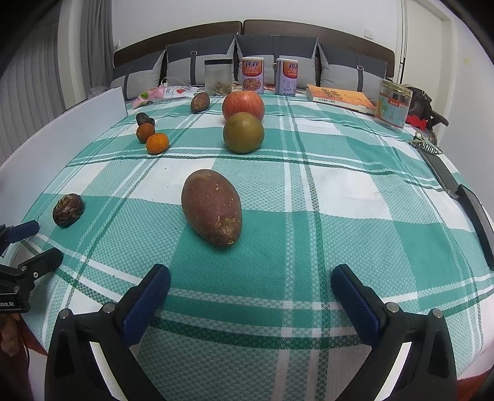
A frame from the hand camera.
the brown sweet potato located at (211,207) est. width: 3.7 centimetres
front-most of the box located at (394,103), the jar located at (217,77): the box
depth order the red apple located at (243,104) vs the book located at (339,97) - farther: the book
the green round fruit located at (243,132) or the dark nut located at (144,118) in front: the green round fruit
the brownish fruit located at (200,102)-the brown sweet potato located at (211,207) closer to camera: the brown sweet potato
